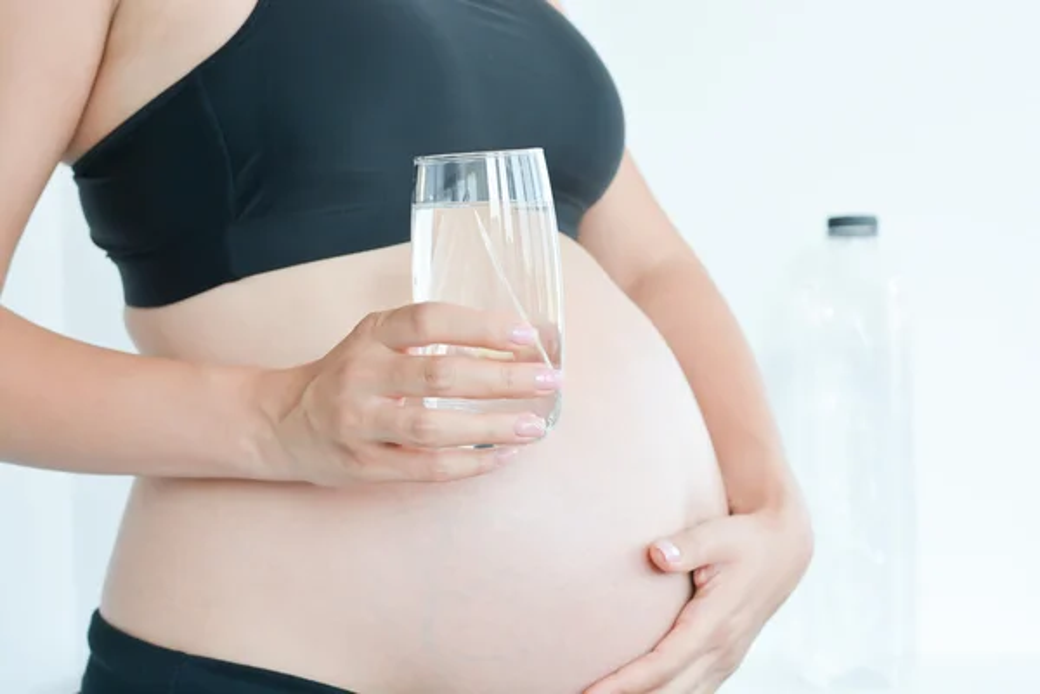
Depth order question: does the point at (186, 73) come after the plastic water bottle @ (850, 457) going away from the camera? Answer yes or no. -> No
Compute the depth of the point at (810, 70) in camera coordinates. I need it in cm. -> The depth is 114.0 centimetres.
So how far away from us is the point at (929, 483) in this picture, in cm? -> Roughly 114.3 centimetres from the viewpoint.
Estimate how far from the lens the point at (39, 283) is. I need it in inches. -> The depth is 43.1 inches.
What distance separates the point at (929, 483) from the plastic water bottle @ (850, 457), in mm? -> Roughly 54 millimetres.
